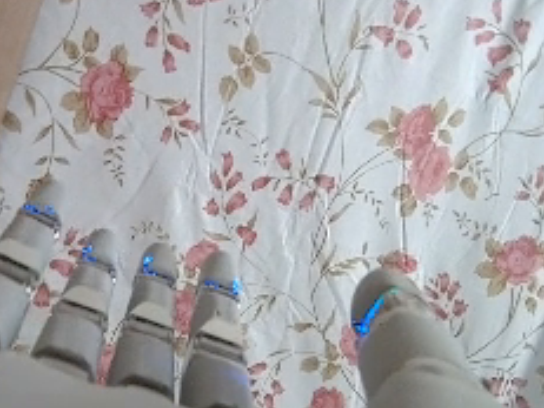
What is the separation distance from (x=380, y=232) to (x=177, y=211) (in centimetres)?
25.0

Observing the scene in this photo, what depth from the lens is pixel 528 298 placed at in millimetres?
727

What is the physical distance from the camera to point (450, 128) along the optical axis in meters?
0.69

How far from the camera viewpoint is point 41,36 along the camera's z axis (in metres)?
0.53

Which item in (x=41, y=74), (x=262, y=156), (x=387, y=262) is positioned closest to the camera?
(x=41, y=74)

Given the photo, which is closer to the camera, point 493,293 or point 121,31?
point 121,31

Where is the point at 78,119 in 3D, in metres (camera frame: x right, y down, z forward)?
(-0.209, -0.084, 0.546)

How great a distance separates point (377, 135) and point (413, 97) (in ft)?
0.18

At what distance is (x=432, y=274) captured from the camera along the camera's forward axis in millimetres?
698

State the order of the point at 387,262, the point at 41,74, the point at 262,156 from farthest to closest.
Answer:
the point at 387,262 → the point at 262,156 → the point at 41,74

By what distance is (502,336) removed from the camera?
72.6cm

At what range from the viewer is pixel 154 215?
1.909 feet

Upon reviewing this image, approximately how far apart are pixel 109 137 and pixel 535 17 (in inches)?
19.97

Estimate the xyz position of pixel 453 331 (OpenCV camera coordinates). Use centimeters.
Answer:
(22.4, 15.4, 71.2)

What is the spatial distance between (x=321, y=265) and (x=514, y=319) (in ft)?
0.87

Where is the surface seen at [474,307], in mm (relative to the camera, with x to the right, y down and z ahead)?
(248, 126, 715)

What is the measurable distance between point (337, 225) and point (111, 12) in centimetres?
33.8

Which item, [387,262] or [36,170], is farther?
[387,262]

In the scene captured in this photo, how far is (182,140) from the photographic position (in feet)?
1.92

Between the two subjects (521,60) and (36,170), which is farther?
(521,60)

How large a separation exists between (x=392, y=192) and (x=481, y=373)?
25.8 centimetres

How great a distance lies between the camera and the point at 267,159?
24.40 inches

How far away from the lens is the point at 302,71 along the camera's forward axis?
623 millimetres
